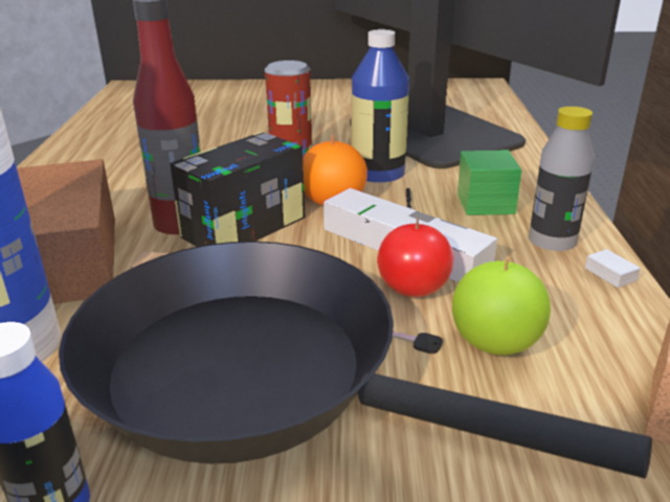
Question: Tell me how far into the scene the bottle at (161, 112) sits, measured from the camera. (Unit: inches)
Answer: 24.9

Question: Need depth of the box at (239, 190) from the camera. (Unit: inches)
Answer: 25.3

Question: Compared with pixel (625, 395), is pixel (395, 82) closer to the camera? Write 1 for yes and 0 for no.
Answer: 0

